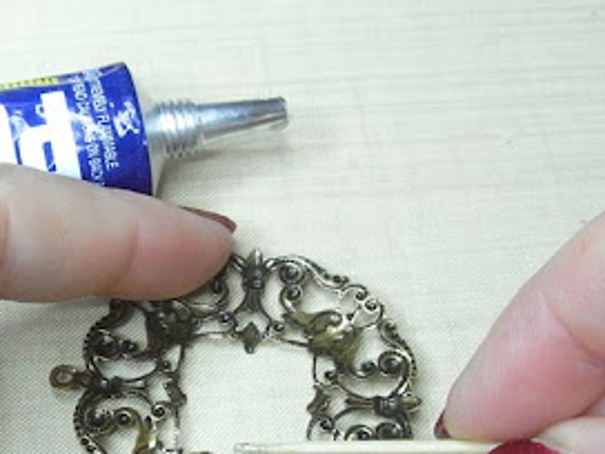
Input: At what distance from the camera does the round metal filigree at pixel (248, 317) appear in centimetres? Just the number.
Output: 24.0
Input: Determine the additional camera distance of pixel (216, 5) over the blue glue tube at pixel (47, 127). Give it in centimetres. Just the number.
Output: 4.1
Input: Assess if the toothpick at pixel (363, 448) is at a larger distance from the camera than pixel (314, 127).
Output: no
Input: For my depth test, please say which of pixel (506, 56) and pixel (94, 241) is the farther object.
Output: pixel (506, 56)
